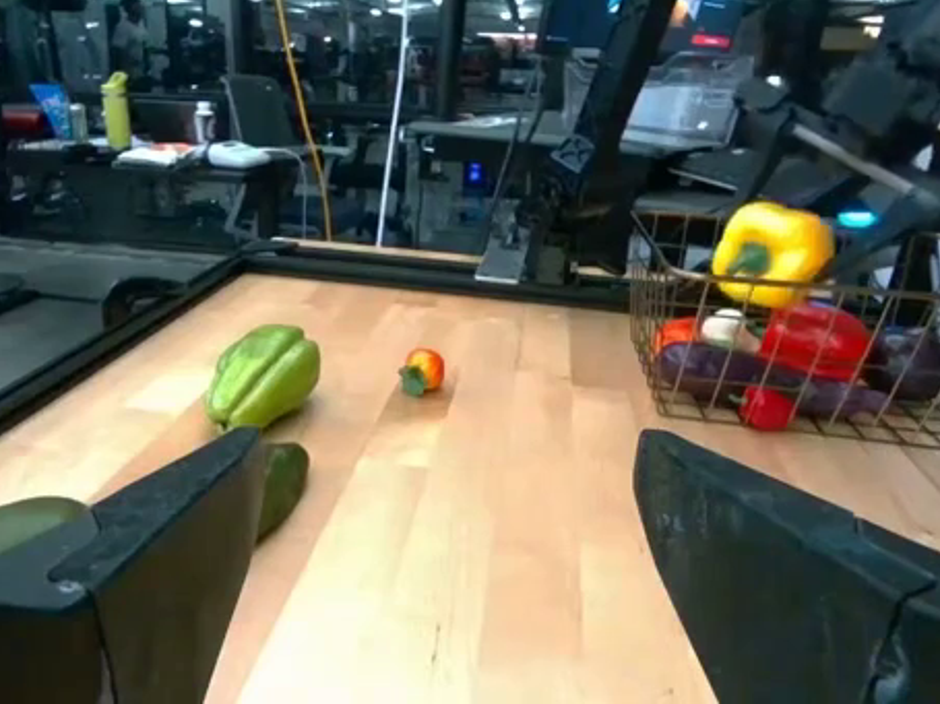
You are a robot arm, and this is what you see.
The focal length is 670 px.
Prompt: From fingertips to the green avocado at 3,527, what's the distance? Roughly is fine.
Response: about 28 centimetres

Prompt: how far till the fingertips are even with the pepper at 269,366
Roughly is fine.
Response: about 33 centimetres

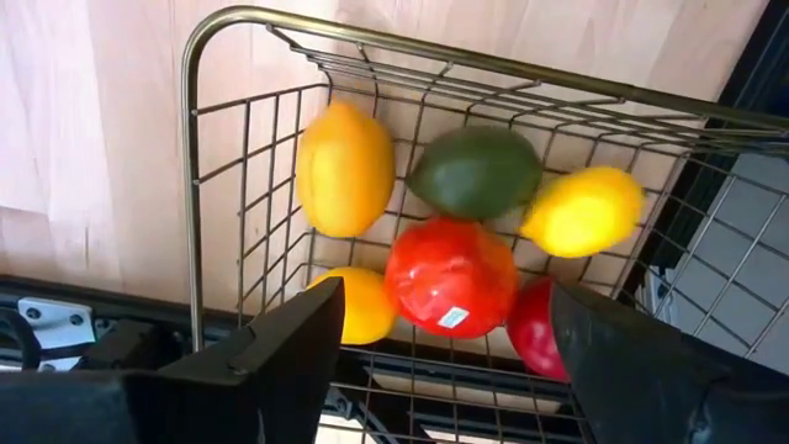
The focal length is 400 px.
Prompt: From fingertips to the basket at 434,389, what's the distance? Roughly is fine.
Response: about 24 centimetres

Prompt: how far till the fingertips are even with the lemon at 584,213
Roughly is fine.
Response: about 11 centimetres

